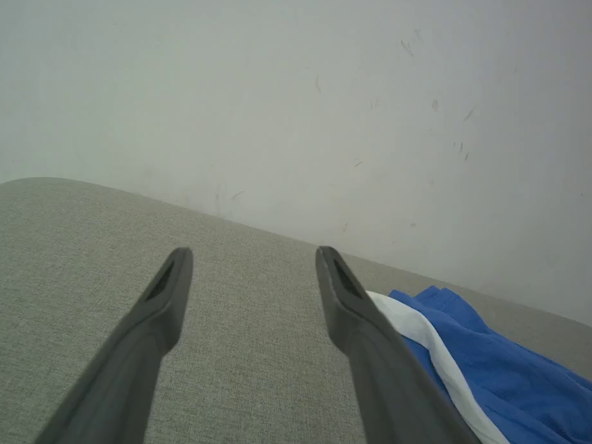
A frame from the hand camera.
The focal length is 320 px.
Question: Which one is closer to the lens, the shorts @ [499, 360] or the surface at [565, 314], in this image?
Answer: The shorts @ [499, 360], by the look of it.

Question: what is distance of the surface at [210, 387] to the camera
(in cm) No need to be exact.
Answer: Depth: 22 centimetres.

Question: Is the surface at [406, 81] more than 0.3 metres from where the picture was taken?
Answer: yes

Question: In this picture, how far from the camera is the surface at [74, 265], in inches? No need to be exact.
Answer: Depth: 11 inches.

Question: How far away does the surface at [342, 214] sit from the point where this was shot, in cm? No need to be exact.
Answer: Close to 64 centimetres.

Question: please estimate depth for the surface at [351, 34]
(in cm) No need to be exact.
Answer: Depth: 49 centimetres.

